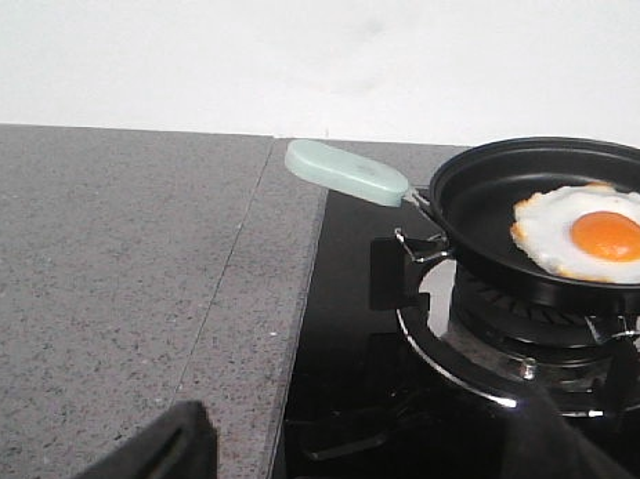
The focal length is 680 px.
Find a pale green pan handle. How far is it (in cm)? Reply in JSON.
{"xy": [342, 171], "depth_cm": 34.7}
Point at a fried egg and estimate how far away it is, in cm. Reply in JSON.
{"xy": [600, 233], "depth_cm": 35.6}
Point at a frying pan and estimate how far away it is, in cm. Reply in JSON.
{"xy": [477, 187], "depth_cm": 42.1}
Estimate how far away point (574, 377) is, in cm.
36.5
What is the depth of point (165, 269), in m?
0.460
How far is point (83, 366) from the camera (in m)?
0.381
